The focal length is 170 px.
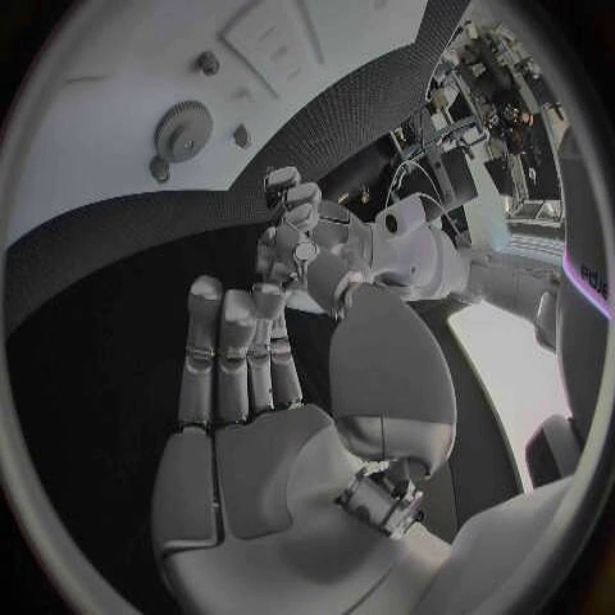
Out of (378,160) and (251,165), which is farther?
(378,160)

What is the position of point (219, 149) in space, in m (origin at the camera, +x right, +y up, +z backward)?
(-0.111, 0.169, -0.179)

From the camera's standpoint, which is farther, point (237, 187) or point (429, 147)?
point (429, 147)

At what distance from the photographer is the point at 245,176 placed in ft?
0.961

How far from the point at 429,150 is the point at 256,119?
47.42 inches

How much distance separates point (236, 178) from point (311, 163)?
24.5 centimetres

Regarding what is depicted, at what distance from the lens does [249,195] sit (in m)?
0.381

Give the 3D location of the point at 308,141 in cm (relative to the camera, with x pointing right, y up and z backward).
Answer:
(1.2, 28.2, -30.5)

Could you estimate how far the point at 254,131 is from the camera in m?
0.190

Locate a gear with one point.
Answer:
(182,130)

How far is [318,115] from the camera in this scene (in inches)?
9.26

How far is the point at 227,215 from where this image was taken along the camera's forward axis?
39.5 cm

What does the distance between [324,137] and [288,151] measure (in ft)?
0.311

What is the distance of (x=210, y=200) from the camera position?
28.3 centimetres

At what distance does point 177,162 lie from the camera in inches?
4.97

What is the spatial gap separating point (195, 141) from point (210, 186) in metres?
0.129

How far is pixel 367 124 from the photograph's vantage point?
0.338 m

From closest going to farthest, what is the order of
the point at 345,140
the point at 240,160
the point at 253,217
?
1. the point at 240,160
2. the point at 345,140
3. the point at 253,217
